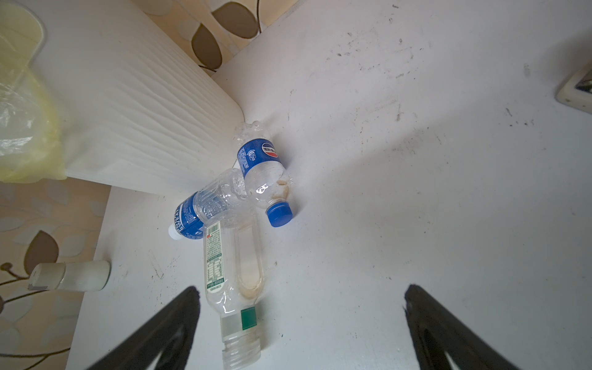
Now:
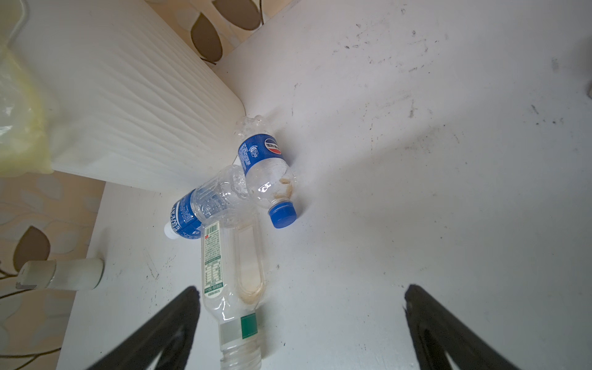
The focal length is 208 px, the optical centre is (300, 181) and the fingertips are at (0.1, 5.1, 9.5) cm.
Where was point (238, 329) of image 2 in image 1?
[238, 322]
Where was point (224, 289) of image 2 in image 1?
[225, 284]
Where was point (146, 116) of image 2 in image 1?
[150, 124]
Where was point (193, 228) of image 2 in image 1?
[196, 228]
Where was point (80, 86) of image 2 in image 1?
[91, 99]
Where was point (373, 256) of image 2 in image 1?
[364, 251]
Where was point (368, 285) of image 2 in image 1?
[359, 278]
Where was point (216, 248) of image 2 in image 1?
[217, 246]
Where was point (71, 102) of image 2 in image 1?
[83, 114]
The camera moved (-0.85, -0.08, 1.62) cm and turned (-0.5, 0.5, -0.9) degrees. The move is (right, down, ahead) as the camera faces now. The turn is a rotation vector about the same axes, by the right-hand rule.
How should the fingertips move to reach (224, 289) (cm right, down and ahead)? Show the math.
Match in image 1: (225, 284)
Lens distortion: small
With the camera's turn undone = (225, 284) rotated by (0.5, -0.5, 0.9) degrees = (222, 281)
Disparity in y = 281 - 289 = -8 px, too small to triangulate
Depth ≈ 22.6 cm
Right of the camera ≈ -8.3 cm
Down from the camera ≈ 11.0 cm
Offset = (right, down, depth) - fingertips = (-8.3, 11.0, 22.6) - (0.1, 5.1, 9.5) = (-8.4, 5.9, 13.1) cm
Would closing now pinch that exact spot? no
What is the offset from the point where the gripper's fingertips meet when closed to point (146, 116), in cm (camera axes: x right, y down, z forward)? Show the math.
Match in image 1: (150, 124)
Lens distortion: small
With the camera's turn undone = (150, 124) rotated by (0.5, -0.5, 0.9) degrees = (148, 119)
Disparity in y = 119 - 116 = 3 px, too small to triangulate
Depth ≈ 24.6 cm
Right of the camera ≈ -18.4 cm
Down from the camera ≈ -7.2 cm
Offset = (right, down, depth) - fingertips = (-18.4, -7.2, 24.6) - (0.1, 5.1, 9.5) = (-18.5, -12.3, 15.1) cm
Would closing now pinch that exact spot? no
